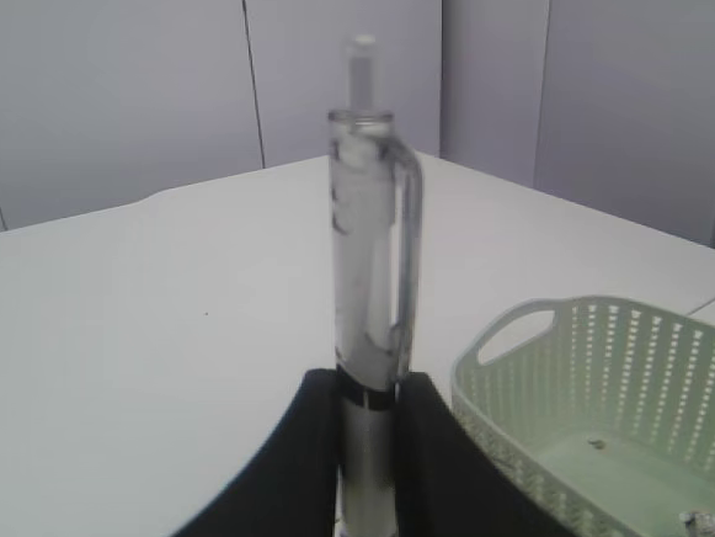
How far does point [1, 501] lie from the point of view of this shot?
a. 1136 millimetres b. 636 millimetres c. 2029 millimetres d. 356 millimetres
d
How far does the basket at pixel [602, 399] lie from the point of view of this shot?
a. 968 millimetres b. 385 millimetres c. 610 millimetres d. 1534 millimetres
b
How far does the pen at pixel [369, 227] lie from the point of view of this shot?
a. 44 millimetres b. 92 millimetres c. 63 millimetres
b
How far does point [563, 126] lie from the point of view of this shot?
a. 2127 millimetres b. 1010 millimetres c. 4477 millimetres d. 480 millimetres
b
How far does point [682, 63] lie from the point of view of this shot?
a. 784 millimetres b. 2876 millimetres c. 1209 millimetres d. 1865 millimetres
a
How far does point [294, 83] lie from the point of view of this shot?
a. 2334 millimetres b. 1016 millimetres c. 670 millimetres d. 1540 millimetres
b
